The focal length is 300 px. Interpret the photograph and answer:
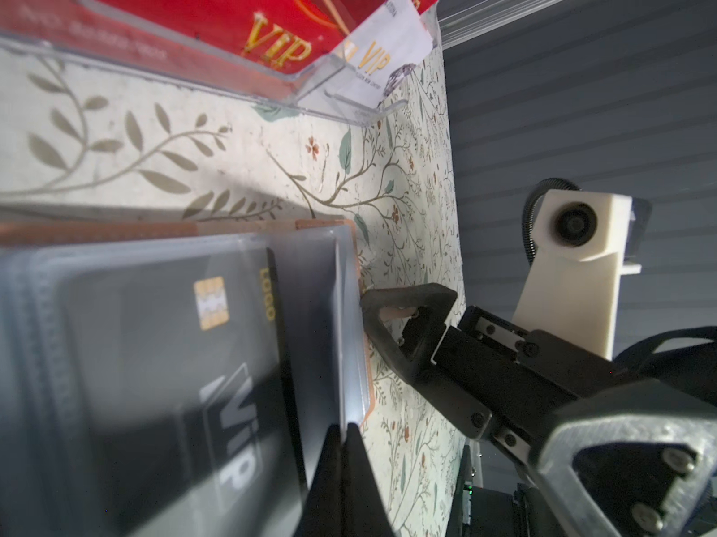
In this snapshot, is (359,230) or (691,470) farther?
(359,230)

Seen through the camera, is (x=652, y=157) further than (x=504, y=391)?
Yes

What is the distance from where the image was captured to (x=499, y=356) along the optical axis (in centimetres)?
18.3

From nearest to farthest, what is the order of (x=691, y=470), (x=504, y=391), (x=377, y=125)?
(x=691, y=470), (x=504, y=391), (x=377, y=125)

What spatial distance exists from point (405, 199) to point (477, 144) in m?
0.465

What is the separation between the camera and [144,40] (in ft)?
0.215

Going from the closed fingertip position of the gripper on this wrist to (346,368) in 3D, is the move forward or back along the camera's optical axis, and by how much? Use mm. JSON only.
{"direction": "forward", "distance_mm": 31}

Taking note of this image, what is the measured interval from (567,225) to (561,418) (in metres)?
0.111

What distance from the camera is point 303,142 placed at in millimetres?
140

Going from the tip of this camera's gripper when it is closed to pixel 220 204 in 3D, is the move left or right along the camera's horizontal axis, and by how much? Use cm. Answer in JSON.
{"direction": "left", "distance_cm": 3.8}

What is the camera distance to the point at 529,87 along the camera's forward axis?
62.2 cm

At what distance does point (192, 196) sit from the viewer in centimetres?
8.5

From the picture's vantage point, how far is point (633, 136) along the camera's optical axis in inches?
22.14

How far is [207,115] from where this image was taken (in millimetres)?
92

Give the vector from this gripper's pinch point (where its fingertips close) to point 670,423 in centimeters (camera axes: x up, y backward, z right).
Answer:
(0.5, -0.8, 10.5)

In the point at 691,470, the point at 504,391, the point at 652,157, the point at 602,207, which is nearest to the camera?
the point at 691,470

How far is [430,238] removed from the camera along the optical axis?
15.07 inches

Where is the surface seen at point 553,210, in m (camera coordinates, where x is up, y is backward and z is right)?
(0.029, -0.168, 0.103)

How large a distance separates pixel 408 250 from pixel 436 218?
15.8 cm

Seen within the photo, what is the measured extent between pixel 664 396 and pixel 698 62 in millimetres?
702

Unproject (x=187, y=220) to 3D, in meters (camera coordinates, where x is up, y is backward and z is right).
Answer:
(0.013, -0.083, -0.049)

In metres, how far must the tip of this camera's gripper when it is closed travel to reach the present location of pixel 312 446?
0.009

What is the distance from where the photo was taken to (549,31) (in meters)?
0.605

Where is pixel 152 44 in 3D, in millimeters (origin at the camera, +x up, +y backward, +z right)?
(49, -67, -48)

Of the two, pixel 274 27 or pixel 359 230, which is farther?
pixel 359 230

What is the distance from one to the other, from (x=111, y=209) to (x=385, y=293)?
0.433 feet

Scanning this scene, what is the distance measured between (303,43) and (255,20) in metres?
0.022
